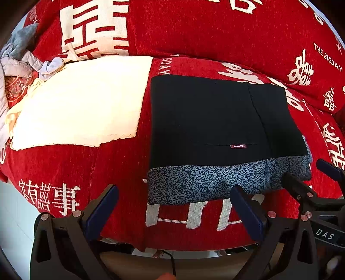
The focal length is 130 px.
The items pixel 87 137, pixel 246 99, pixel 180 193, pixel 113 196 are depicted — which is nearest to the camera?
pixel 113 196

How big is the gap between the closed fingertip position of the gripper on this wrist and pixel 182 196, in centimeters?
1.8

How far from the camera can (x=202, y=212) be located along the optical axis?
0.17m

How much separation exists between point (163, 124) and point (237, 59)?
41.7cm

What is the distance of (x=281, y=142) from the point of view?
148 mm

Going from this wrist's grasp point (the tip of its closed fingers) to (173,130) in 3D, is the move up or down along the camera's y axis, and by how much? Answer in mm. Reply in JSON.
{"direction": "up", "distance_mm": 53}

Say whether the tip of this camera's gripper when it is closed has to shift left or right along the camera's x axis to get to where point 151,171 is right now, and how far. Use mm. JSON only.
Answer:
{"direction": "left", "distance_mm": 24}

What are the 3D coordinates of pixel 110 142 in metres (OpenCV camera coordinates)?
(-0.110, -0.008, 0.217)

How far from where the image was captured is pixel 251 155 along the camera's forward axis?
14.0 centimetres

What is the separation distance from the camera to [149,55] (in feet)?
1.25

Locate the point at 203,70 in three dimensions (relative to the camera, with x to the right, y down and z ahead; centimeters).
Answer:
(8.7, -22.2, 33.6)

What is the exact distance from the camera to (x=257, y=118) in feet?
0.54

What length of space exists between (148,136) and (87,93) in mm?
217

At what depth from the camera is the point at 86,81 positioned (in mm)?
288

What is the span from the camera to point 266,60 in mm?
315

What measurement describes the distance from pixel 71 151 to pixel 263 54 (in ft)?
2.04

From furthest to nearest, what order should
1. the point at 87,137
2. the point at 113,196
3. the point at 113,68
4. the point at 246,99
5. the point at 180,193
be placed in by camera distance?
the point at 113,68
the point at 87,137
the point at 246,99
the point at 180,193
the point at 113,196

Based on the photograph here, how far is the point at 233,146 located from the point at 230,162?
2.3 centimetres

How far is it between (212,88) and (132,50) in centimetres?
37.0

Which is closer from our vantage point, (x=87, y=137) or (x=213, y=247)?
(x=213, y=247)

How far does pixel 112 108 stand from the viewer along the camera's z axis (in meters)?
0.25

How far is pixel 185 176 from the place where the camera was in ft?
0.41

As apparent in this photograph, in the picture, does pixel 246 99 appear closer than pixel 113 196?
No

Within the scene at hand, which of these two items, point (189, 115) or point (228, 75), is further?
point (228, 75)

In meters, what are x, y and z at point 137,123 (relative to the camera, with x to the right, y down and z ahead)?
(-0.065, -0.042, 0.229)

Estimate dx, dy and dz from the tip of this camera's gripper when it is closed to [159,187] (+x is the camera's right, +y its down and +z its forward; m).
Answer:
(-0.014, 0.007, 0.001)

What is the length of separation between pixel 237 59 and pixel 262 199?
1.456 feet
